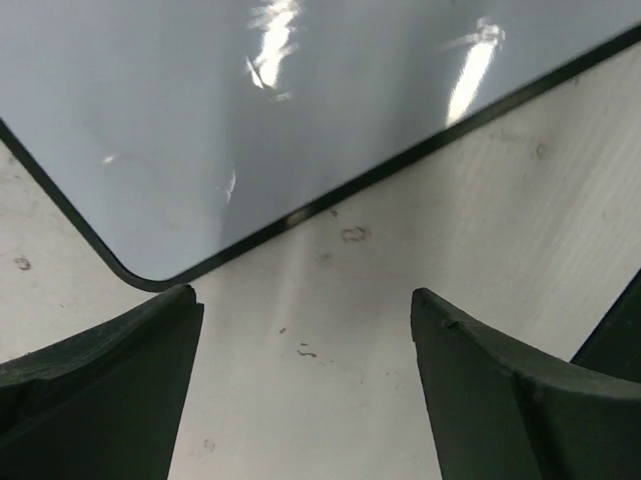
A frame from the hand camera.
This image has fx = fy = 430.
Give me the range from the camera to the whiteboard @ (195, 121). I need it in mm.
154 millimetres
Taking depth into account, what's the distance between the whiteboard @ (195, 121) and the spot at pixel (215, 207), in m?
0.033 metres
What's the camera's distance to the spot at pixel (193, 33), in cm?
14.2 centimetres
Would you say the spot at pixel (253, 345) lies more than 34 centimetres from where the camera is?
No
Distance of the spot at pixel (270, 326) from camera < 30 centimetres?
Yes
